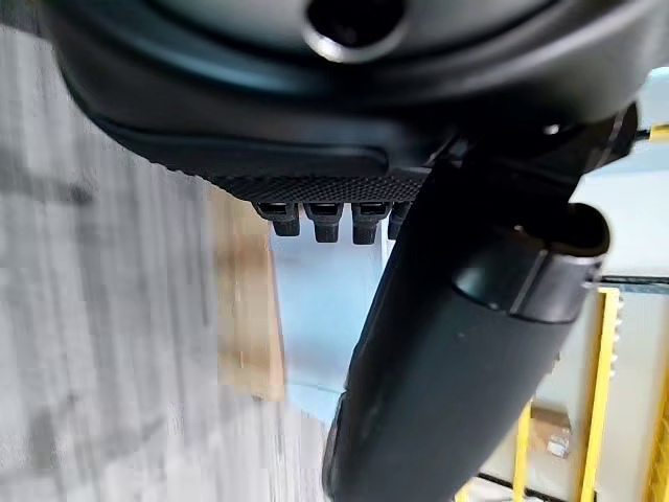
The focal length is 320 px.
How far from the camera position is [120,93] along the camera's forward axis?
0.05 meters

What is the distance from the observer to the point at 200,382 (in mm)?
752

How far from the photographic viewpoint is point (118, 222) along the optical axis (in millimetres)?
600

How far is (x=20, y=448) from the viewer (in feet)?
1.62

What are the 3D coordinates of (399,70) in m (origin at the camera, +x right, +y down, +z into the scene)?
(0.007, -0.027, 0.044)

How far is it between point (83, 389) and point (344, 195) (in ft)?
2.33

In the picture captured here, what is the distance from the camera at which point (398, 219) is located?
0.15 m

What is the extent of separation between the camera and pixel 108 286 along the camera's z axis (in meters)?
0.59

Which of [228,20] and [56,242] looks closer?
[228,20]

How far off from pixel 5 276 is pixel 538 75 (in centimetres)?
70.8

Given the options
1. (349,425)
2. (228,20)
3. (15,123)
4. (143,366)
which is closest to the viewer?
(228,20)

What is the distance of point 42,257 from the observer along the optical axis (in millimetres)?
513

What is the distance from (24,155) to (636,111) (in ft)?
2.39

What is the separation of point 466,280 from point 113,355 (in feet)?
2.45

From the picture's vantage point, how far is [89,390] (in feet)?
1.88

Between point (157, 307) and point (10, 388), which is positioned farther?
point (157, 307)

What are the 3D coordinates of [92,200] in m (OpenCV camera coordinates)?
(-0.465, -0.119, 0.566)

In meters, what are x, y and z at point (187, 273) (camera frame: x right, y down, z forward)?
(-0.370, 0.016, 0.716)

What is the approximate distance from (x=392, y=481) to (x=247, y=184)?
0.271 ft

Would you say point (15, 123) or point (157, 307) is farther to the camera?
point (157, 307)

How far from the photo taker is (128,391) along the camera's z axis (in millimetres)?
624

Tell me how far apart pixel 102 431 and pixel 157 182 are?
19.34 inches

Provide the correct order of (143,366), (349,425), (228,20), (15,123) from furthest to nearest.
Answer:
(143,366) → (15,123) → (349,425) → (228,20)
